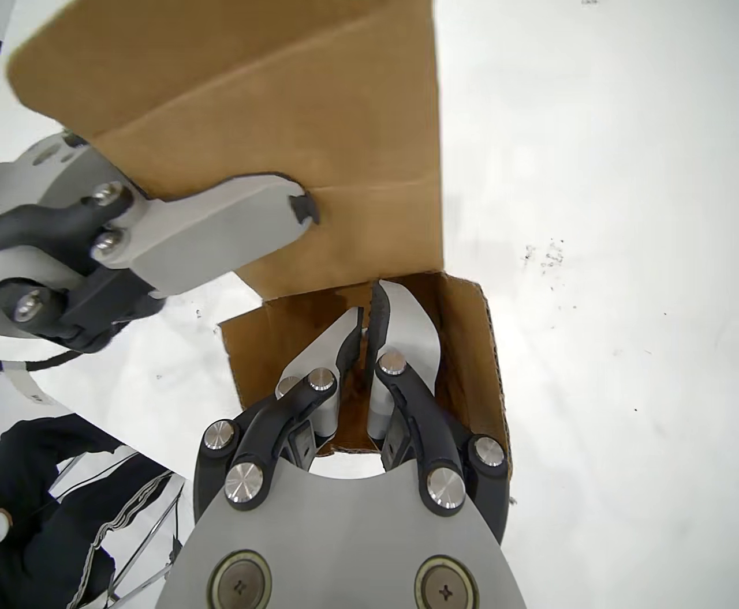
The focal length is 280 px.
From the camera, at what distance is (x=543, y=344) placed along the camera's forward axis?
175mm

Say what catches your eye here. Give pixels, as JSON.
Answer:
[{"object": "brown carton", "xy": [463, 357]}]

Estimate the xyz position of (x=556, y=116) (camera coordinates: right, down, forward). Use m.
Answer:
(0.134, -0.119, 0.156)

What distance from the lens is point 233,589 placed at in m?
0.049

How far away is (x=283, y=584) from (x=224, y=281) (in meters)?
0.206

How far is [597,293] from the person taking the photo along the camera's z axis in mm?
163

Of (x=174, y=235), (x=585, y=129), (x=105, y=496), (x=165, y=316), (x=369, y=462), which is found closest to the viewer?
(x=174, y=235)

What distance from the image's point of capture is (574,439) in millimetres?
177

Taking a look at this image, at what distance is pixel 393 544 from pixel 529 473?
196 millimetres

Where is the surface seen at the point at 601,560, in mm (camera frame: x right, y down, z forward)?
(195, 188, 180)

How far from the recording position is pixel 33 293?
0.070 m

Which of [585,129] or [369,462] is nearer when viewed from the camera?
[585,129]

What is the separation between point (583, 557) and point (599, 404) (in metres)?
0.122

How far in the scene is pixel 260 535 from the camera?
54mm

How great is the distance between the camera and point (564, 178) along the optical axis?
160mm

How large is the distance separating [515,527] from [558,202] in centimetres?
23.1

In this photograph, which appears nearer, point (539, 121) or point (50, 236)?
point (50, 236)

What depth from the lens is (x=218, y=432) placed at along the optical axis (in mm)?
76
